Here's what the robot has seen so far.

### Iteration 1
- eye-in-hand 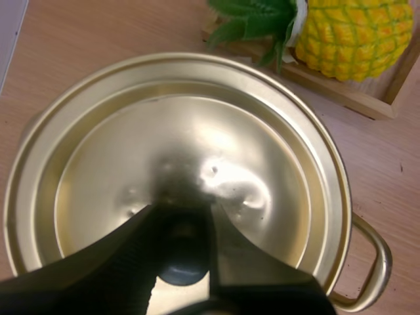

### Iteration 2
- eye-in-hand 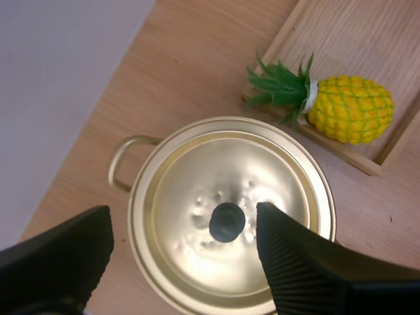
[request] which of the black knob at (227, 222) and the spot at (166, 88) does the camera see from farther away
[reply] the spot at (166, 88)
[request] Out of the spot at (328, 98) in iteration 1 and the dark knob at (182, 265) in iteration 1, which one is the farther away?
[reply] the spot at (328, 98) in iteration 1
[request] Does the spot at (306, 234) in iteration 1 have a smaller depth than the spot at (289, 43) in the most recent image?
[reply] yes
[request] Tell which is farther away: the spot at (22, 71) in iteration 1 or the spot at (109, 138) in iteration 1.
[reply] the spot at (22, 71) in iteration 1
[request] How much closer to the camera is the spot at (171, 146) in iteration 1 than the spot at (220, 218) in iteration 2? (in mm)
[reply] 54mm
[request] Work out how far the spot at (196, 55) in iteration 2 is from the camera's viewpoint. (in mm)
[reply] ~291mm
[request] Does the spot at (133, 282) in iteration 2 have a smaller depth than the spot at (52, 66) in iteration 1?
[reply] no
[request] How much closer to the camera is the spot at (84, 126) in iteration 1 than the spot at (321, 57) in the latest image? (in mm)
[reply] 141mm
